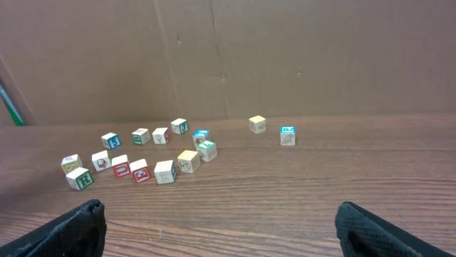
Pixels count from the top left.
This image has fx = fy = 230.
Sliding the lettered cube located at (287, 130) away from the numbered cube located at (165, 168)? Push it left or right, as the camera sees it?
Right

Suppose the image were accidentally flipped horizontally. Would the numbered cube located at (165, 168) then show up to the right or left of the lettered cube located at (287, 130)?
Right

